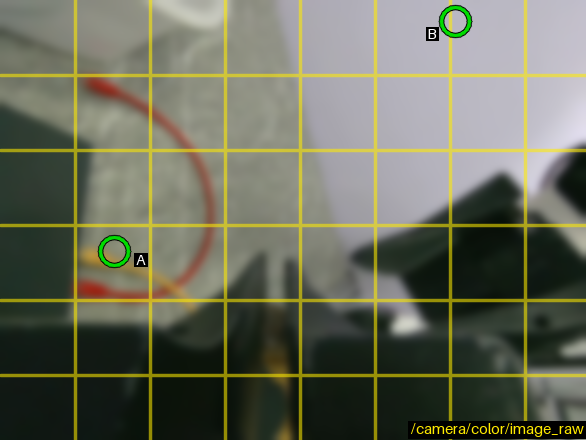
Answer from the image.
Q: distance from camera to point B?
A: Approximately 0.694 metres
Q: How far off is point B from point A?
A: Approximately 0.735 metres
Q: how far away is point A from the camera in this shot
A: Approximately 0.353 metres
